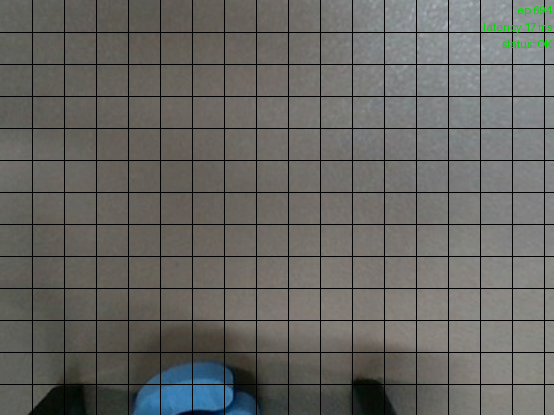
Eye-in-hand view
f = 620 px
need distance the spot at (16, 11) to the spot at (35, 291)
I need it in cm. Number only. 6.2
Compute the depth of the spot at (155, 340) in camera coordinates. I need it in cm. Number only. 14.4
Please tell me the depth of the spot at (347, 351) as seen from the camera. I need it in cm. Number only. 14.7
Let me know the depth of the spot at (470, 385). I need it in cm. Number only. 15.2
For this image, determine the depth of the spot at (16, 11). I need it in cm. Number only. 12.2
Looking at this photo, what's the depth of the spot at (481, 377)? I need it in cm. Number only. 15.1
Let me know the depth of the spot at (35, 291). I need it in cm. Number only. 14.0
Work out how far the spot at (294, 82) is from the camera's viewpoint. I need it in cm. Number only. 12.9
